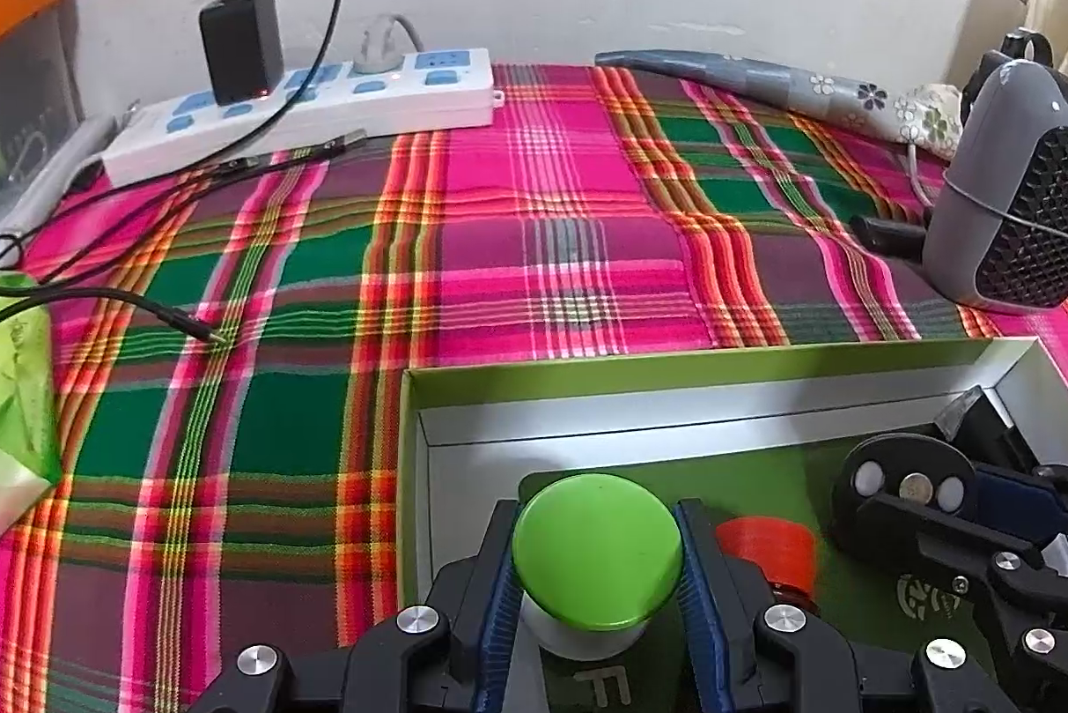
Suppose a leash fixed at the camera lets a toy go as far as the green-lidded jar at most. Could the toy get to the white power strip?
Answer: No
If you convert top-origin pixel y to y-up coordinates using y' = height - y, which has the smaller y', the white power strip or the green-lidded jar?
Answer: The green-lidded jar
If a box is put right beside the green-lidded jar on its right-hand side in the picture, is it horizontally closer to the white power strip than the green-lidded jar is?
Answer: No
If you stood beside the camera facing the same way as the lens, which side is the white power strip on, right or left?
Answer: Left
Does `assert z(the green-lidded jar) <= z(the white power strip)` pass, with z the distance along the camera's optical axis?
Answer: Yes
